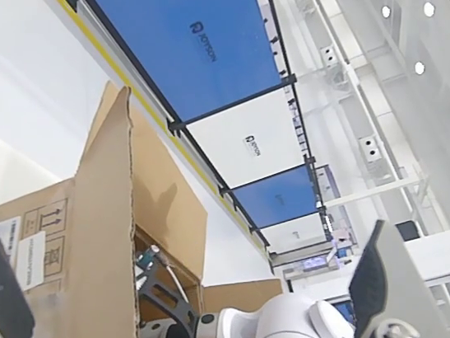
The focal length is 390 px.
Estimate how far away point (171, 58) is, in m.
2.840
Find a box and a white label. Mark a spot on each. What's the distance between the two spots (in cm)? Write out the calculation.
Box: pixel (71, 239), depth ≈ 31.9 cm
White label: pixel (31, 248), depth ≈ 33.9 cm
Gap in the image plane ≈ 4.2 cm
Depth gap = 33.9 - 31.9 = 2.0 cm
Straight-line distance = √(gap in the image plane² + depth gap²) = √(4.2² + 2.0²) = 4.7 cm
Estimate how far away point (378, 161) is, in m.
6.794
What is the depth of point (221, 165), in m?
4.096
